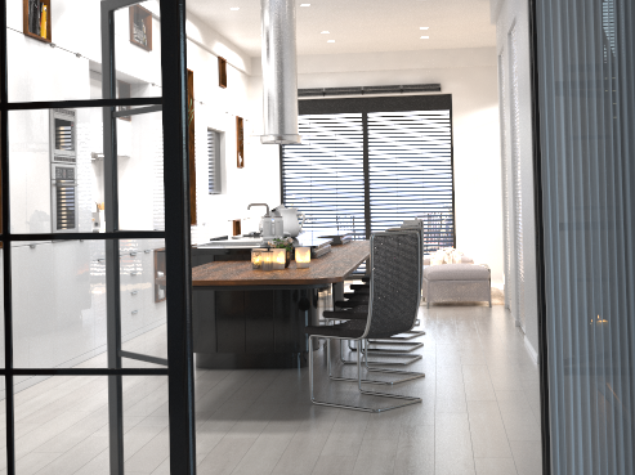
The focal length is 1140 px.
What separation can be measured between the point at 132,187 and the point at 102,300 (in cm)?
45

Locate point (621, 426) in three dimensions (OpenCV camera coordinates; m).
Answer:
(1.02, 0.63, 3.93)

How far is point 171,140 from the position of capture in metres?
4.32

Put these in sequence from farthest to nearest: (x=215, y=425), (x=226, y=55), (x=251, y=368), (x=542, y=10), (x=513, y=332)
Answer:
(x=226, y=55), (x=513, y=332), (x=251, y=368), (x=215, y=425), (x=542, y=10)

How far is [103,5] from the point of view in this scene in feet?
14.3

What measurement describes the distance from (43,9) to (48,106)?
0.38 metres

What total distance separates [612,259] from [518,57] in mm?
5629

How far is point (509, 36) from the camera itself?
34.7 feet

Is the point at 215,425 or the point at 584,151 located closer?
the point at 584,151

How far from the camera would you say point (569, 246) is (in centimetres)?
395

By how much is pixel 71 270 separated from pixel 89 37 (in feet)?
2.97

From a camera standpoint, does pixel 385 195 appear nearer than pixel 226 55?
No

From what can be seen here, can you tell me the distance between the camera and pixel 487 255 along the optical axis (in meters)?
16.7

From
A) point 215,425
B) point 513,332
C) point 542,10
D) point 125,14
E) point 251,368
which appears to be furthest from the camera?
point 513,332

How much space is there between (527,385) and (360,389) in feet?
3.56

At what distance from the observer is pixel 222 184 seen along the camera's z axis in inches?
591

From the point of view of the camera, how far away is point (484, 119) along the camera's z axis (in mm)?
16596

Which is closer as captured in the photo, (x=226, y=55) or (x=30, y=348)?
(x=30, y=348)

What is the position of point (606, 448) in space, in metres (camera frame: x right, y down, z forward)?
(0.97, 0.71, 3.94)

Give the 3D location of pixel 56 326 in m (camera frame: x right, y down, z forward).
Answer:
(-1.01, 0.34, 4.41)

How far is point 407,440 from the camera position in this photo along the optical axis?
5802 mm

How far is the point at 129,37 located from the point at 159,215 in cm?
70

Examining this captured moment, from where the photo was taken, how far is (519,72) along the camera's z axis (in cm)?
922
